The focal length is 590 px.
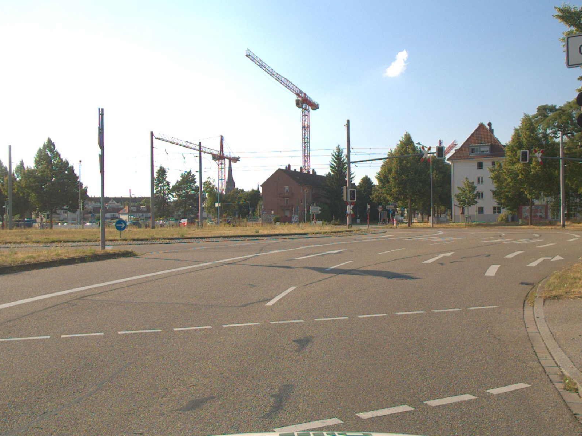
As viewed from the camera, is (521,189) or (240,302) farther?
(521,189)

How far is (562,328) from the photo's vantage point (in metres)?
7.95

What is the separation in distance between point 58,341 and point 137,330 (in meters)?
1.05

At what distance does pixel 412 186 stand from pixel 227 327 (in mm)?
70834

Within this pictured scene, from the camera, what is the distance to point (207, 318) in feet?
28.8

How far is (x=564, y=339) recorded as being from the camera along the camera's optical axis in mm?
7325

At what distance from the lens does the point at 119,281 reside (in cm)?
1359

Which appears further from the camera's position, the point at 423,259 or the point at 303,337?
the point at 423,259

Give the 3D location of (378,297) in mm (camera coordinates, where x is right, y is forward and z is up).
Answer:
(1613, 10872, -1409)

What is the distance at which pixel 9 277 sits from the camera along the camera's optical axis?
571 inches

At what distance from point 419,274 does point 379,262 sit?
3.72 metres

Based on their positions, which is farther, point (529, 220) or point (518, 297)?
point (529, 220)

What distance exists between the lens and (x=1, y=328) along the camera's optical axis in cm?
791

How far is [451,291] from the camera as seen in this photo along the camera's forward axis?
1172 centimetres

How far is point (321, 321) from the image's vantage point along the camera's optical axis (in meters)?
8.57

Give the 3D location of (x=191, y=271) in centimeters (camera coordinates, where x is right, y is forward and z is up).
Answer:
(-268, 1583, -138)

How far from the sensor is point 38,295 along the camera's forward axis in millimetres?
11258

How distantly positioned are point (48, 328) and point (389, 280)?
7.93m

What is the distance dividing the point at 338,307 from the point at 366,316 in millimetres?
900

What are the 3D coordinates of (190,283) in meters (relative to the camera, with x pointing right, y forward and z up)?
(-2.27, 13.28, -1.41)

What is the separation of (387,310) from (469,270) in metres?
6.89

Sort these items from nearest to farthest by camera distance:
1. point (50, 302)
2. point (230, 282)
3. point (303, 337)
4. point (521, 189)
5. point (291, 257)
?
1. point (303, 337)
2. point (50, 302)
3. point (230, 282)
4. point (291, 257)
5. point (521, 189)

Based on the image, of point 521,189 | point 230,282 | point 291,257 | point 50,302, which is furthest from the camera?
point 521,189
